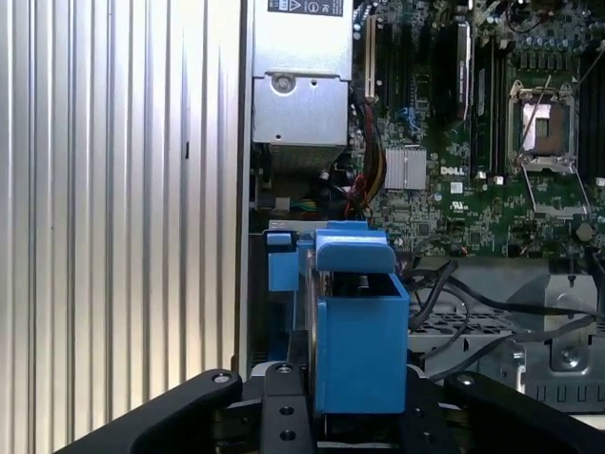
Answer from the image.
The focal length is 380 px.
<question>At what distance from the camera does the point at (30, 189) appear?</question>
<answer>around 39.1 cm</answer>
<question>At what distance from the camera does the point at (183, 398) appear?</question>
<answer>around 9.4 cm</answer>
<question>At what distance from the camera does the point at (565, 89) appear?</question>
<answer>around 41.6 cm</answer>
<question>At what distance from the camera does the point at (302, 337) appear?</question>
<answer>around 14.8 cm</answer>
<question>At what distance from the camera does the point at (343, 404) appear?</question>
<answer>around 9.4 cm</answer>
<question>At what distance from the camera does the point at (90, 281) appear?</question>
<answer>around 39.3 cm</answer>
